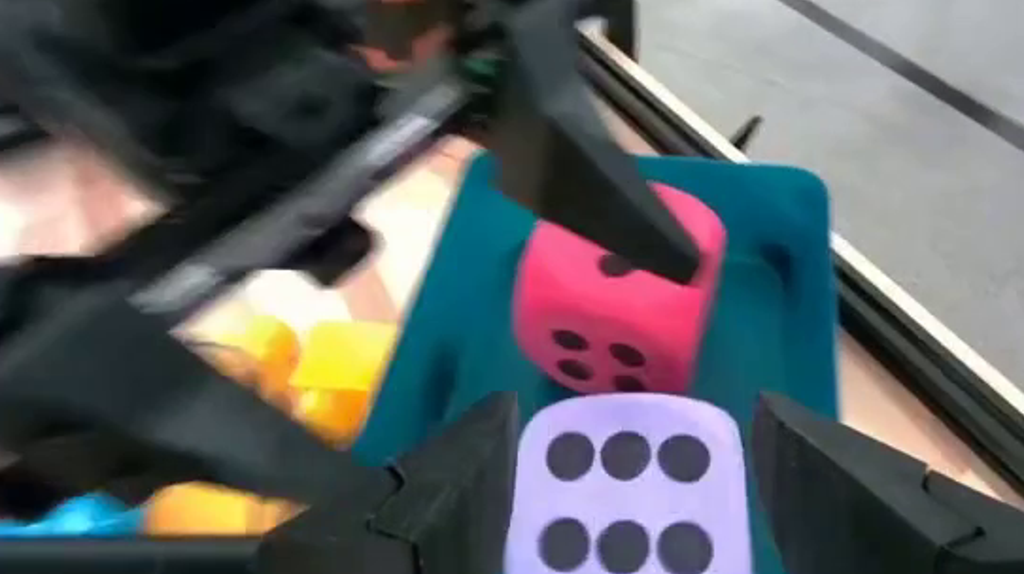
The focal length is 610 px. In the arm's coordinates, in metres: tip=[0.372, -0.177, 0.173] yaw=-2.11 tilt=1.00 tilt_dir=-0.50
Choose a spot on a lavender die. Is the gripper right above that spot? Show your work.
Lavender die: at (624, 506)
Spot straight below the gripper: (632, 565)
Offset right in the image ≈ -0.002 m
Offset up in the image ≈ 0.019 m
Image right, in the arm's axes = (cos(yaw), sin(yaw)) = (cos(-2.11), sin(-2.11)) = (-0.513, -0.858)
Image up, in the arm's axes = (-sin(yaw), cos(yaw)) = (0.858, -0.513)
Move = offset right × image right + offset up × image up = -0.002 × (-0.513, -0.858) + 0.019 × (0.858, -0.513) = (0.017, -0.008) m
Goal = tip + move = (0.372, -0.177) + (0.017, -0.008) = (0.389, -0.185) m
Distance to move = √(0.017² + (-0.008)²) = 0.019 m
Lined up (within 0.02 m)? 0.019 < 0.02, so yes
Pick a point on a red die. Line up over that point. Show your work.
Red die: at (607, 308)
Spot straight below the gripper: (632, 565)
Offset right in the image ≈ -0.005 m
Offset up in the image ≈ 0.100 m
Image right, in the arm's axes = (cos(yaw), sin(yaw)) = (cos(-2.11), sin(-2.11)) = (-0.513, -0.858)
Image up, in the arm's axes = (-sin(yaw), cos(yaw)) = (0.858, -0.513)
Move = offset right × image right + offset up × image up = -0.005 × (-0.513, -0.858) + 0.100 × (0.858, -0.513) = (0.088, -0.047) m
Goal = tip + move = (0.372, -0.177) + (0.088, -0.047) = (0.460, -0.224) m
Distance to move = √(0.088² + (-0.047)²) = 0.100 m
Lined up before the move (within 0.02 m)? 0.100 ≥ 0.02, so no
